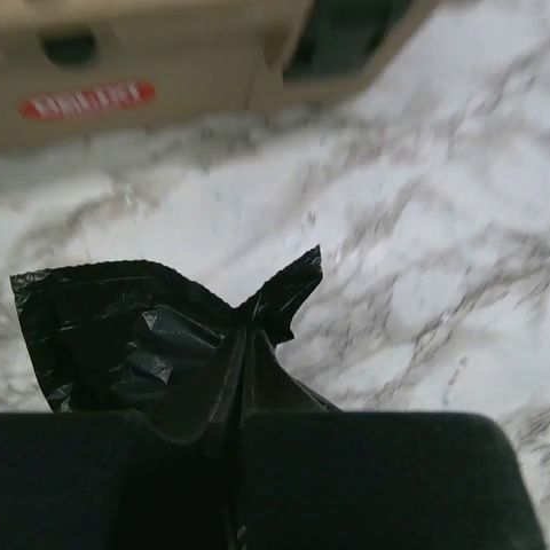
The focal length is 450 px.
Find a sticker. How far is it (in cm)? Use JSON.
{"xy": [123, 96], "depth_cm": 26.9}
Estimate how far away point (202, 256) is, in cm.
33.4
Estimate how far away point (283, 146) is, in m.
0.35
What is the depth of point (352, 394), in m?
0.34
